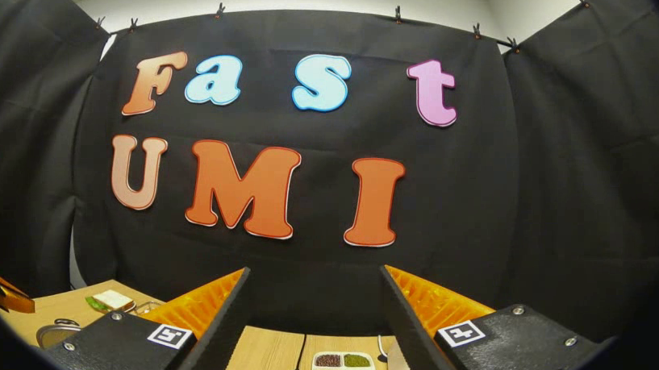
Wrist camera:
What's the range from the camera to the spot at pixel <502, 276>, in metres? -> 0.651
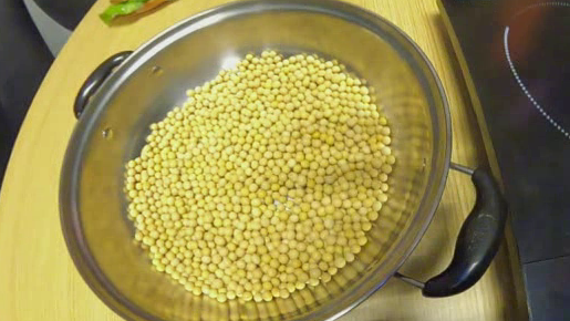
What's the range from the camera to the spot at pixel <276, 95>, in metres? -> 0.255
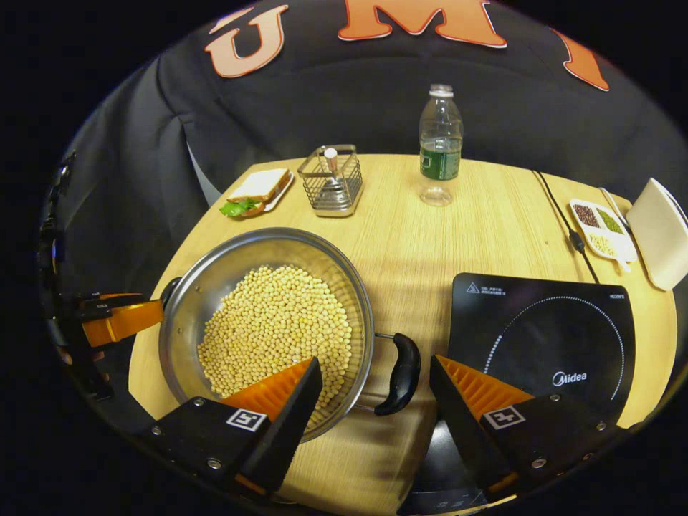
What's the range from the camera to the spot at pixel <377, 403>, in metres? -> 0.178
